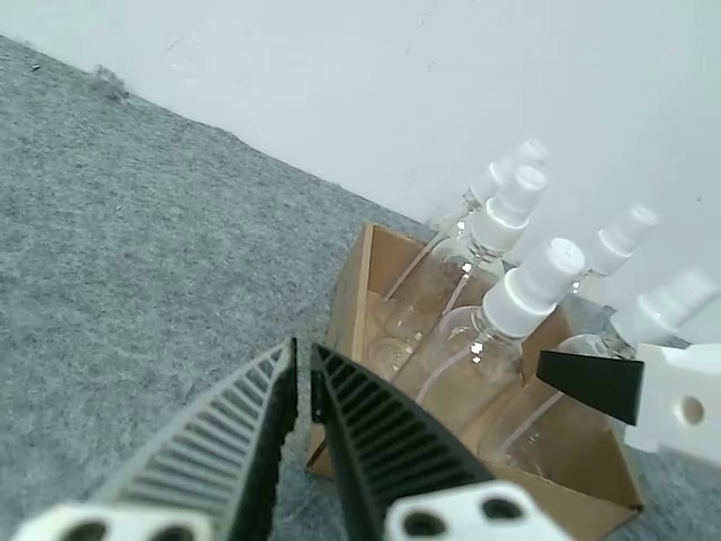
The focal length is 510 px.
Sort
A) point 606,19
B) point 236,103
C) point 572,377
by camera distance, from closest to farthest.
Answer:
point 572,377, point 606,19, point 236,103

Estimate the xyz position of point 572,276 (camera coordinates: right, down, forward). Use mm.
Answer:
(80, 0, 194)

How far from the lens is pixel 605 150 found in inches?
20.33

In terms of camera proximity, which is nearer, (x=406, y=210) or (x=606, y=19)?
(x=606, y=19)

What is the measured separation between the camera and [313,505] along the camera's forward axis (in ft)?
0.809

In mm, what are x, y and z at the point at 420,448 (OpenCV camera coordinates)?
(10, 30, 90)

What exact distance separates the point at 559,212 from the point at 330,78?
286mm

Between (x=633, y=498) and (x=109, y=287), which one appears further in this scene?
(x=109, y=287)

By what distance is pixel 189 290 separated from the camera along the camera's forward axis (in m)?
0.340

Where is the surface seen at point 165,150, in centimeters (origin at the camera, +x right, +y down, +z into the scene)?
(-17.7, -11.2, 45.9)

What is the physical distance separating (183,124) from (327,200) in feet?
0.532

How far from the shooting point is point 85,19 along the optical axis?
0.516m

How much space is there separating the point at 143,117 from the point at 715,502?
58.1 centimetres

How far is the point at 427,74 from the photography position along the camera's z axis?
0.497 m

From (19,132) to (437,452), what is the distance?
17.54 inches

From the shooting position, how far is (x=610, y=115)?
496 millimetres

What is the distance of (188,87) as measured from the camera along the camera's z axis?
1.773 ft

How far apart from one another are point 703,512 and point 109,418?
0.397 m

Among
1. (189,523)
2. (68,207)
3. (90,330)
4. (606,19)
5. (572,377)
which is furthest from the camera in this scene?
(606,19)

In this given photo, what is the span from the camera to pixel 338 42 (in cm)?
49.2

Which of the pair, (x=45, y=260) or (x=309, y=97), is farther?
(x=309, y=97)

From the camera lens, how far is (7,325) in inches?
10.55

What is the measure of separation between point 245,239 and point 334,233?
90 mm
